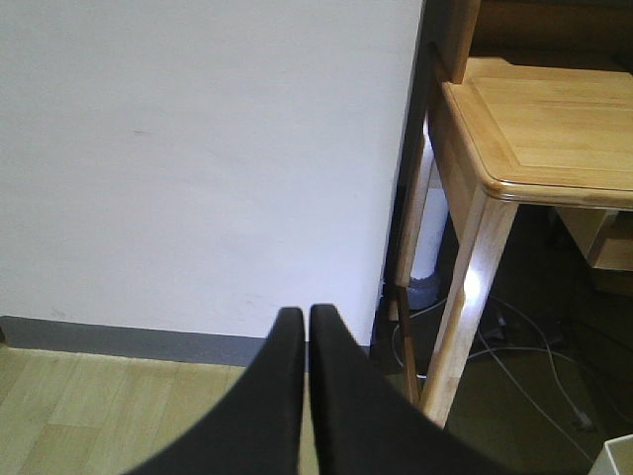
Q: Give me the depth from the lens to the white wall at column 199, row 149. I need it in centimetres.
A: 87.9 cm from the camera.
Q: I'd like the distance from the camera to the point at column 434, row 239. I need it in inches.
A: Roughly 51.4 in from the viewpoint.
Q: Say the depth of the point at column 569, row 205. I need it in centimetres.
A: I'd say 53.8 cm.
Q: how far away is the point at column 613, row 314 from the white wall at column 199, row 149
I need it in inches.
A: Close to 49.7 in.
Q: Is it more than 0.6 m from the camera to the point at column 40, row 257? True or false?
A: true
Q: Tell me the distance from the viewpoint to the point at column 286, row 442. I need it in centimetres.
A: It's about 6.5 cm away.
